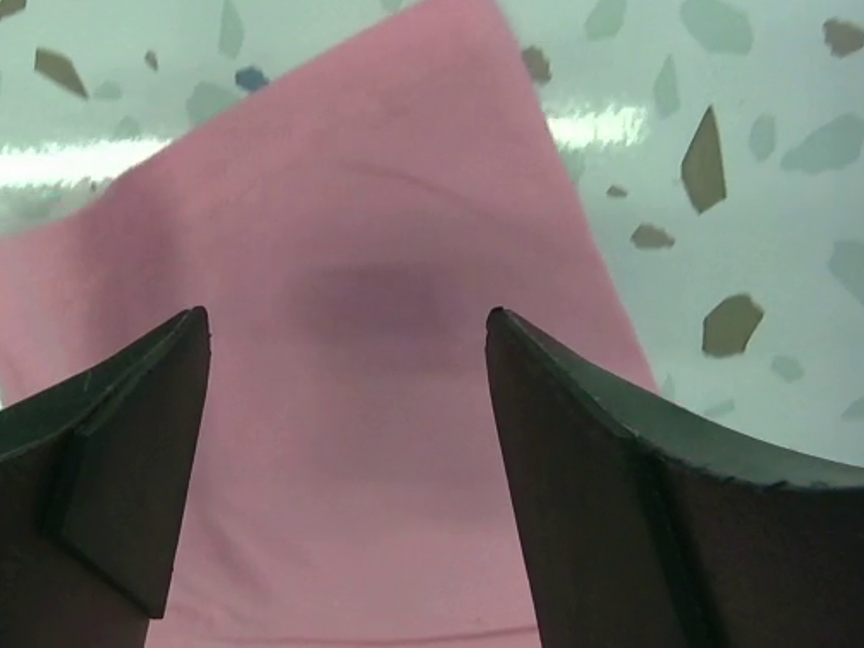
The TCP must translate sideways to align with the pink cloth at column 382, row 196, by one centimetre to the right.
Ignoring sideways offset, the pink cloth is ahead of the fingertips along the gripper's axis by four centimetres.
